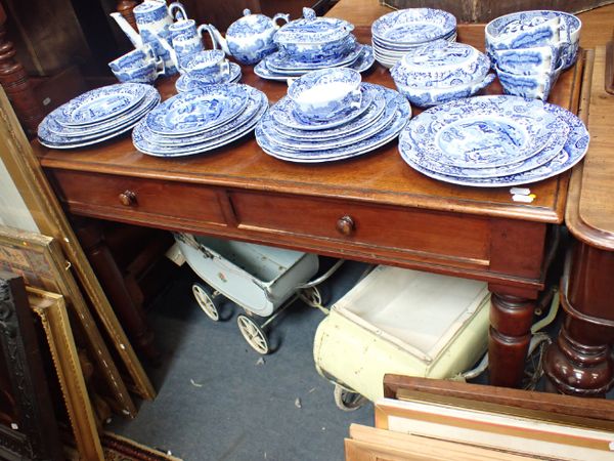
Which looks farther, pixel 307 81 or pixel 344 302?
pixel 344 302

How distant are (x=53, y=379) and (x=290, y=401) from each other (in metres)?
0.58

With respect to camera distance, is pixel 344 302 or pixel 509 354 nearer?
pixel 509 354

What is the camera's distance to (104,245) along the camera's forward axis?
1320 millimetres

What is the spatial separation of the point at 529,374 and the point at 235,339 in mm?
796

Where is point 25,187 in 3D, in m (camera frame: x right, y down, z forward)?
(-0.57, -0.09, 1.12)

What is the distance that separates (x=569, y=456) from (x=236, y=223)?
2.12 feet

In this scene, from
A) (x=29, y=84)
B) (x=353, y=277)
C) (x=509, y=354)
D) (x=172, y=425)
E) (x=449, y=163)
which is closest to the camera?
(x=449, y=163)

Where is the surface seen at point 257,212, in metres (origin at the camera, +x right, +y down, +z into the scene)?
(-0.09, -0.03, 0.98)

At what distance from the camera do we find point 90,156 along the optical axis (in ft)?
3.56

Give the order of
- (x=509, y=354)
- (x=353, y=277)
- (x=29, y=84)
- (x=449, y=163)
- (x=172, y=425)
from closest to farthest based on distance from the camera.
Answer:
(x=449, y=163)
(x=509, y=354)
(x=29, y=84)
(x=172, y=425)
(x=353, y=277)

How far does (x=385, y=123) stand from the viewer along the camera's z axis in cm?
91

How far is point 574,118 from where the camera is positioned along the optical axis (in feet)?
2.75

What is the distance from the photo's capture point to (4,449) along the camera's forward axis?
1.32 meters

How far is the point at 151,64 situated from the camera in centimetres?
127

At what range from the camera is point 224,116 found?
3.32 ft

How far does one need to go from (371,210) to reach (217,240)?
2.71ft

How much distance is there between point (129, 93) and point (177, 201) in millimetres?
315

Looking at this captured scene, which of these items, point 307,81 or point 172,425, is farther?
point 172,425

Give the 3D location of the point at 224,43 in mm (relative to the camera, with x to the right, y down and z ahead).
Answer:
(-194, -440, 1310)

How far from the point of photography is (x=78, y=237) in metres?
1.26

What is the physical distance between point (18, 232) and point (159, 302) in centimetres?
63

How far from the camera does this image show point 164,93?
1.26 m
